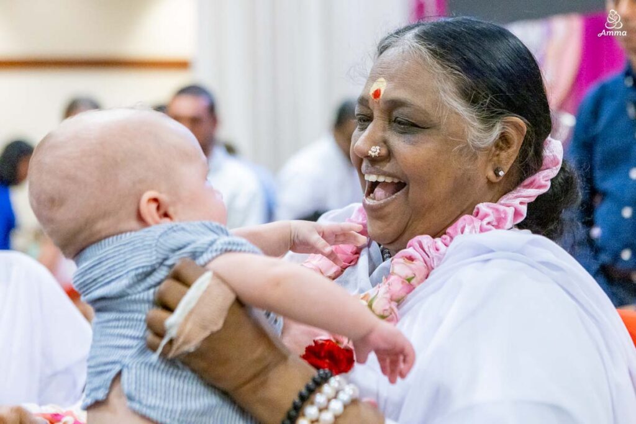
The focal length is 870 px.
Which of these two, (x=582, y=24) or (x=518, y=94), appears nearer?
(x=518, y=94)

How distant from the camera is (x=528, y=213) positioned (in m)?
2.04

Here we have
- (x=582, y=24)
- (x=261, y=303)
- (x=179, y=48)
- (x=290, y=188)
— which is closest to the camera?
(x=261, y=303)

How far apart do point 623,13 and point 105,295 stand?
2.30 meters

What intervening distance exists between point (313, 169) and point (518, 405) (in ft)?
13.8

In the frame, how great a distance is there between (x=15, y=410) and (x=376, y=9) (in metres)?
5.55

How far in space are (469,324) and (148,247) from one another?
61 centimetres

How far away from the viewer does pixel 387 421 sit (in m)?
1.54

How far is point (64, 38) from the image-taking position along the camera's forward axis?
9070 mm

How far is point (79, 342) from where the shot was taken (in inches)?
104

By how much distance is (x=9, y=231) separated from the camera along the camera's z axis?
17.3ft

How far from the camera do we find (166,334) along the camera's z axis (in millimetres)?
1399

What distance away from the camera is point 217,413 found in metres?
1.50

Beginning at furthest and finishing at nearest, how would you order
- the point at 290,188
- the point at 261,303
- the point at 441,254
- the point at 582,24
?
the point at 290,188
the point at 582,24
the point at 441,254
the point at 261,303

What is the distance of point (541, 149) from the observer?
2.00 meters

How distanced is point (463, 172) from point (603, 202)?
1474 millimetres

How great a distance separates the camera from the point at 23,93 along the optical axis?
8992 millimetres

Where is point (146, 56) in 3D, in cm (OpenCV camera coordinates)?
(-188, -170, 946)

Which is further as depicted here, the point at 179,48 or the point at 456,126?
the point at 179,48

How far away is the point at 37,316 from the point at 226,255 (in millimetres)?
1341

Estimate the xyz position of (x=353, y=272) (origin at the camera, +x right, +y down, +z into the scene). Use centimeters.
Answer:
(8, 14, 206)

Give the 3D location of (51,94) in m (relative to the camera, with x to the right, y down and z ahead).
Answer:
(-2.80, -1.24, 9.09)

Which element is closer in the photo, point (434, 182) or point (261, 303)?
point (261, 303)
